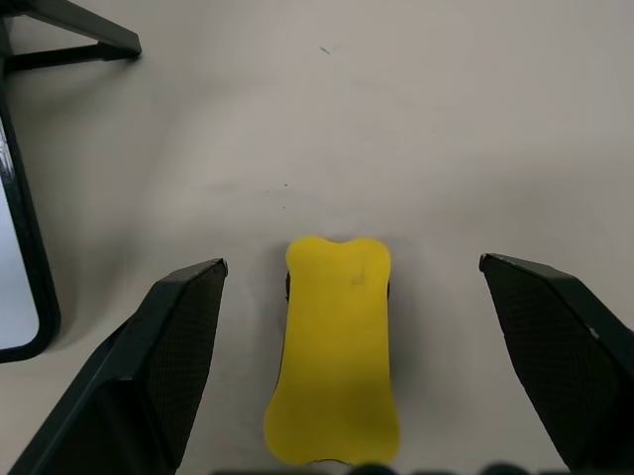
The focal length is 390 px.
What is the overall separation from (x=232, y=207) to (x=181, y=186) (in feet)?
0.065

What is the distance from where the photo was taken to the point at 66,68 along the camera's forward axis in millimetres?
150

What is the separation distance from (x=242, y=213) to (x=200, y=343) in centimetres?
6.7

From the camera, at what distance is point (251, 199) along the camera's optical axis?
0.142 meters

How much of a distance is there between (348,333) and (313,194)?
0.055 metres

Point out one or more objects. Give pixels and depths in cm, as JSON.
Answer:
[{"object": "eraser", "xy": [337, 350], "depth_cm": 10.9}]

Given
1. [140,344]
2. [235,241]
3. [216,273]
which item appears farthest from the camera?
[235,241]

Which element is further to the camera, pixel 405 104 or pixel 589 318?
pixel 405 104

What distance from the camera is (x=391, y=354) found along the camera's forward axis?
12.5 cm

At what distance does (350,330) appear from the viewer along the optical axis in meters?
0.111

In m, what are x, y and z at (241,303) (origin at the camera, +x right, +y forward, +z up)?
(-0.024, 0.132, -0.022)

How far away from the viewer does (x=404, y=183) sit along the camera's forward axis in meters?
0.145

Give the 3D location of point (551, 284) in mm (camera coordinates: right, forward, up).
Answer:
(46, 74, -9)

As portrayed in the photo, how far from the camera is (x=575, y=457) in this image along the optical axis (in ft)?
0.224

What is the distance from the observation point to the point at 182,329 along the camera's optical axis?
7.2 centimetres

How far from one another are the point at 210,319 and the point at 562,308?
0.071 m

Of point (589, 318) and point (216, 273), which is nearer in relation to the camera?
point (589, 318)

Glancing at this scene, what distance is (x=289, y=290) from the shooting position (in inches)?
4.59
